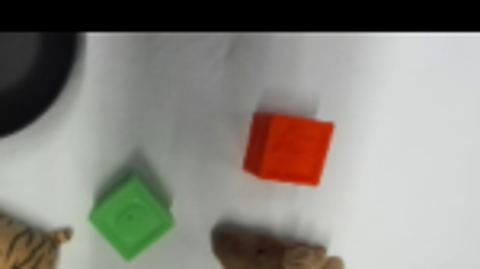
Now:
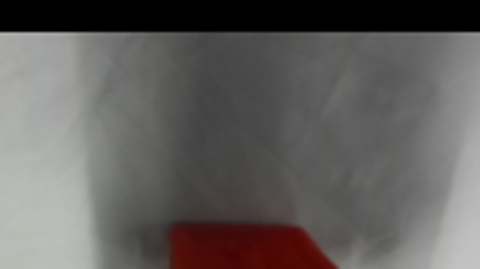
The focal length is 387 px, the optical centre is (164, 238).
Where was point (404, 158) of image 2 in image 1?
[340, 95]
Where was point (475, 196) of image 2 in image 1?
[366, 115]
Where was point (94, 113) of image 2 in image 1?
[222, 60]
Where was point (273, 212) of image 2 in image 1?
[287, 113]
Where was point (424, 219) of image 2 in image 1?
[346, 123]
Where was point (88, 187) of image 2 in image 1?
[213, 92]
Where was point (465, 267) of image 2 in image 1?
[362, 148]
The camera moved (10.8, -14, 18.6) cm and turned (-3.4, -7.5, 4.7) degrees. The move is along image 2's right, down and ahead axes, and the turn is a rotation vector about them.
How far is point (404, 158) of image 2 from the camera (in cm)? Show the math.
Match in image 1: (340, 95)
Lens distortion: small
With the camera's turn undone = (340, 95) rotated by (3.4, 7.5, -4.7) degrees = (396, 39)
Shift in y = 39 − 158 = -119 px
Pixels from centre = 39 − 238 = -199 px
Depth = (focal length × move down − pixels from centre × move ahead) / shift = (387 × (-14) − (-199) × 18.6) / (-119) = (-5418 − (-3701.4)) / (-119) = -1716.6 / (-119) = 14.4 cm
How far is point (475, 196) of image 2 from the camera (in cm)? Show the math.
Match in image 1: (366, 115)
Lens distortion: small
With the camera's turn undone = (366, 115) rotated by (3.4, 7.5, -4.7) degrees = (428, 58)
Shift in y = 58 − 196 = -138 px
Pixels from centre = 58 − 238 = -180 px
Depth = (focal length × move down − pixels from centre × move ahead) / shift = (387 × (-14) − (-180) × 18.6) / (-138) = (-5418 − (-3348)) / (-138) = -2070 / (-138) = 15.0 cm
